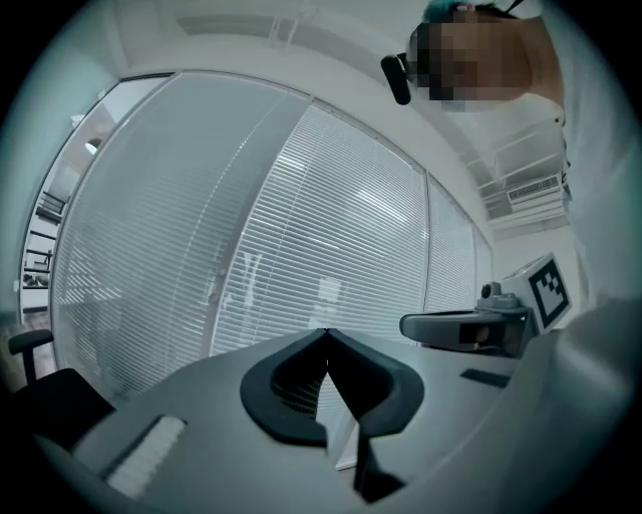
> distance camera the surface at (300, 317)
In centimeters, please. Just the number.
56.9
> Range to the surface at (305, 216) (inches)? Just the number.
25.0
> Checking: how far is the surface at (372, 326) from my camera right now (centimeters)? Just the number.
67.9
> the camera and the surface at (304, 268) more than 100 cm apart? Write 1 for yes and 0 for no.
0
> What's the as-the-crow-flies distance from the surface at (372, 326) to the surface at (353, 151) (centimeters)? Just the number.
99.3
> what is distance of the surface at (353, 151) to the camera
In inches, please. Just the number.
31.6
